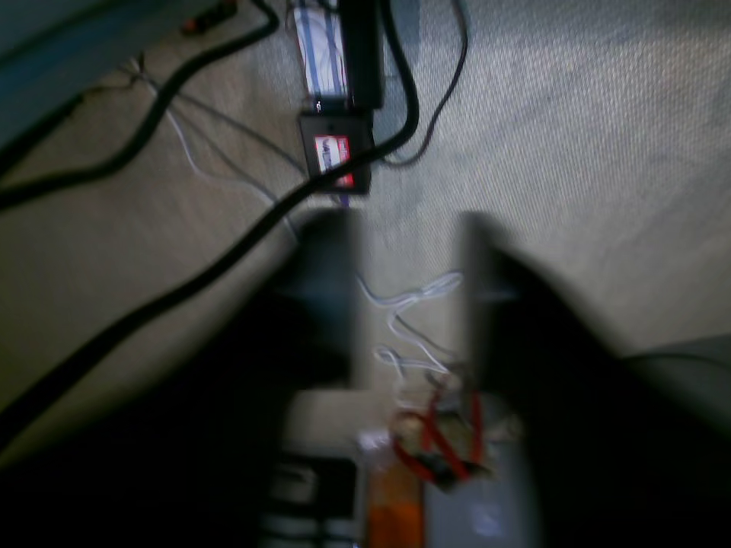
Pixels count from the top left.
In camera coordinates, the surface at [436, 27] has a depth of 0.555 metres.
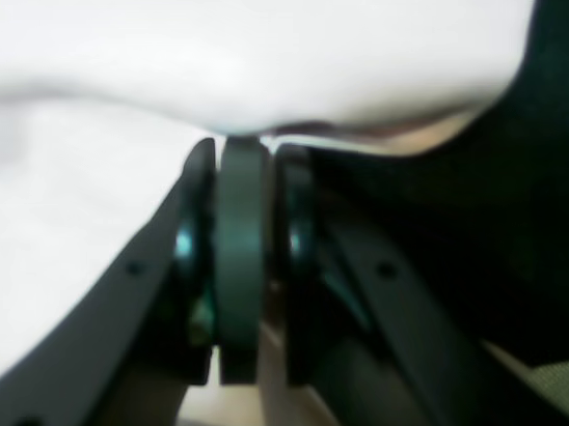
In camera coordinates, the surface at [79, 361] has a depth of 0.066 metres.
